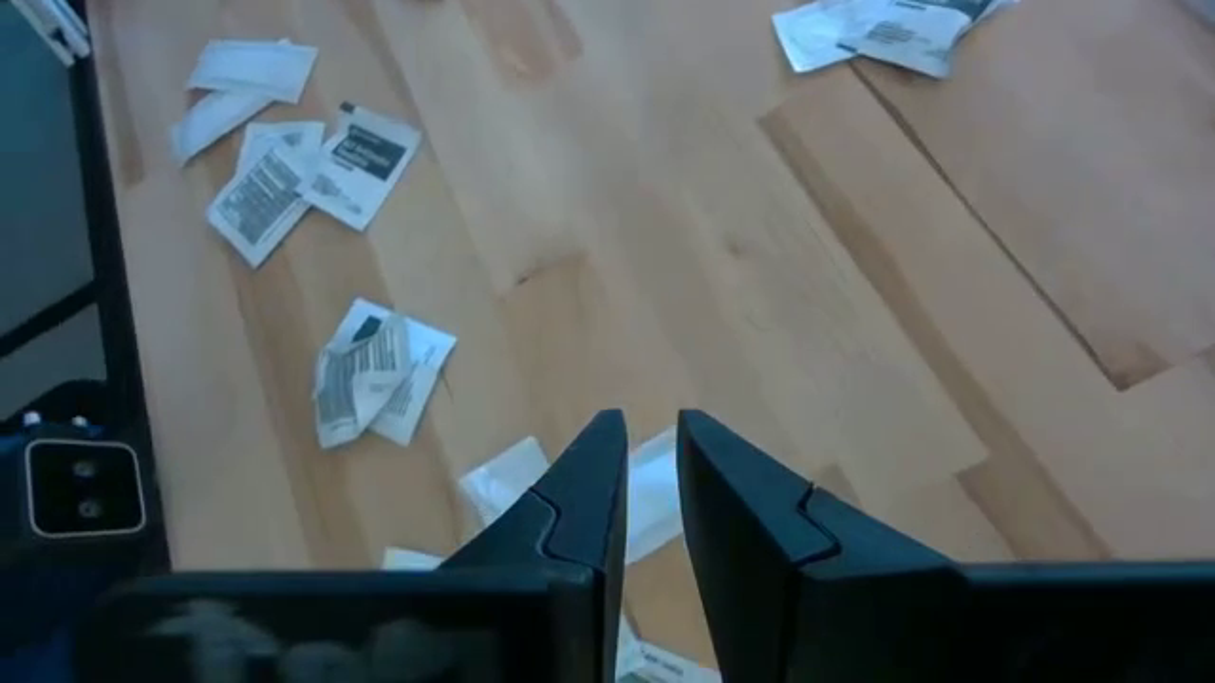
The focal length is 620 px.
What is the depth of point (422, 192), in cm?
29.4
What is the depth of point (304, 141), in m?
0.322
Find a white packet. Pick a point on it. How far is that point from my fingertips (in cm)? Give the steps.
Where the fingertips would meet: pixel (663, 442), depth ≈ 10.9 cm
White packet: pixel (369, 152), depth ≈ 30.7 cm
Ahead = object depth - fingertip depth = 30.7 - 10.9 = 19.8 cm
Right of the fingertips ≈ -12.7 cm
Down from the fingertips ≈ -11.0 cm
Total distance = sqrt(ahead^2 + right^2 + down^2) = sqrt(19.8^2 + (-12.7)^2 + (-11.0)^2) = 26.0 cm
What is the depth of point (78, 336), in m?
0.330
